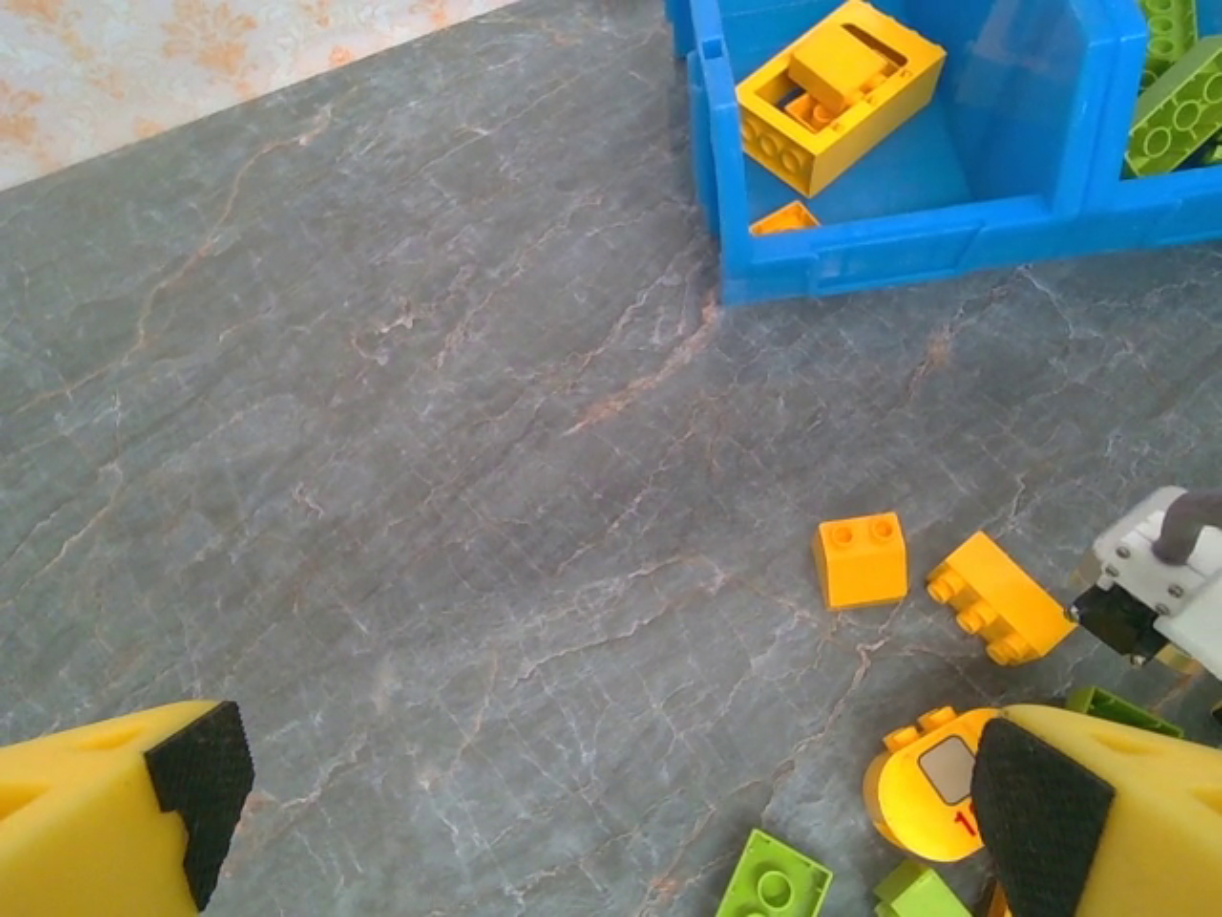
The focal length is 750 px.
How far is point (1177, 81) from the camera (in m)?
0.347
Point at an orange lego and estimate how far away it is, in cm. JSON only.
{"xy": [1003, 606], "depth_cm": 28.4}
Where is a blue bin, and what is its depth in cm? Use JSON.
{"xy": [999, 176], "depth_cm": 35.7}
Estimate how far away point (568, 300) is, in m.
0.401
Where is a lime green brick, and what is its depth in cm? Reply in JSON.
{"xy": [1177, 119], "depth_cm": 35.5}
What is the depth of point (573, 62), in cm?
46.9
